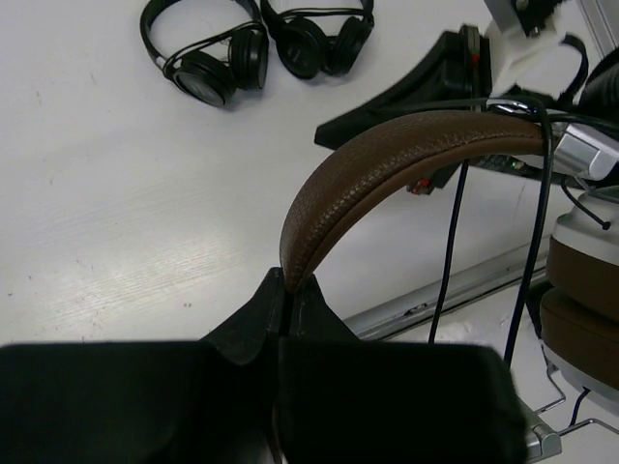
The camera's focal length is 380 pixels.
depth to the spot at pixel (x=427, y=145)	10.4 cm
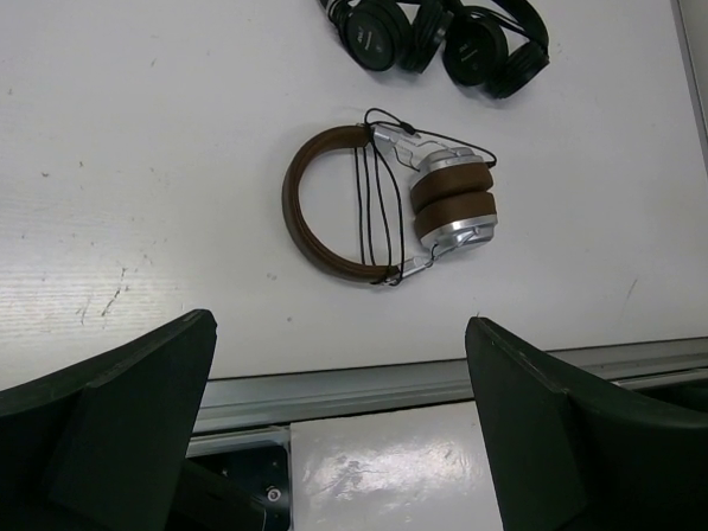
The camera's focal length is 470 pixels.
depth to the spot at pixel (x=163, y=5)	41.5 cm
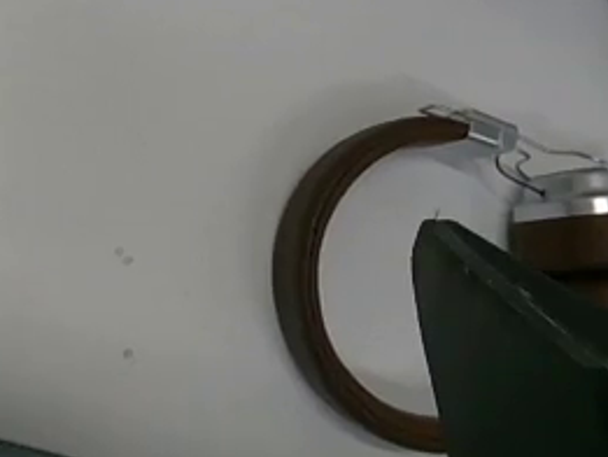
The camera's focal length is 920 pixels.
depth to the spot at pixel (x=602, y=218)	43.0 cm
